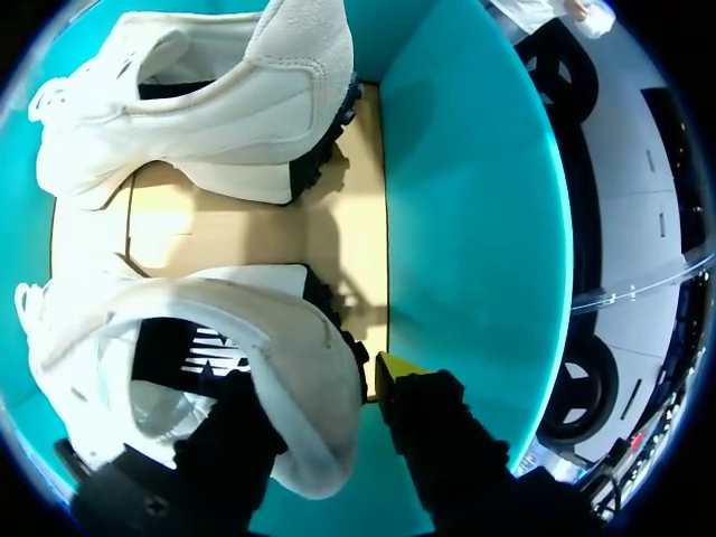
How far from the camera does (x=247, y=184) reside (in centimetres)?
12.5

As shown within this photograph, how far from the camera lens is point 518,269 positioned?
0.067m

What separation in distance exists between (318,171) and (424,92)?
88mm

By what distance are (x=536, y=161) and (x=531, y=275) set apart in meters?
0.039

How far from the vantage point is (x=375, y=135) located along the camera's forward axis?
173 millimetres

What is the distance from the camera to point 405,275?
151mm

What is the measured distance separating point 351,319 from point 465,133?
14.1 centimetres

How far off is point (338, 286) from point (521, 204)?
13.0 cm

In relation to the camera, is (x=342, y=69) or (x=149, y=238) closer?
(x=342, y=69)

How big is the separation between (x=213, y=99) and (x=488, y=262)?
0.391ft

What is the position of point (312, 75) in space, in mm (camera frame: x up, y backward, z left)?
(65, -60, 13)

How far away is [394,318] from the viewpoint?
16.7cm

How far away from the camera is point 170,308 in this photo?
6.2 cm

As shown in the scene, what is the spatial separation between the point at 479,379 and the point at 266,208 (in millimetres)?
162

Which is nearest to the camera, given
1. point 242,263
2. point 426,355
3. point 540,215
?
point 540,215

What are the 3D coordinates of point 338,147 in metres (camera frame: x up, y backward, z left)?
(0.093, -0.166, 0.009)

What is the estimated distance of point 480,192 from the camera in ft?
0.275

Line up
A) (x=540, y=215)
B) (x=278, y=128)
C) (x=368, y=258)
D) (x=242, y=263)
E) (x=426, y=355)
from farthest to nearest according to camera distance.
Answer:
(x=368, y=258) > (x=242, y=263) > (x=426, y=355) > (x=278, y=128) > (x=540, y=215)

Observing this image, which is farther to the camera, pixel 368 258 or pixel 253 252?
pixel 368 258

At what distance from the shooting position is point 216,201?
14.5cm

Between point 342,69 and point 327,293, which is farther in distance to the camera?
point 327,293

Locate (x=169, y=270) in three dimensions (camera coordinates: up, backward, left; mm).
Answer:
(-1, -137, 133)

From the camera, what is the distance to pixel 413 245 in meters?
0.141
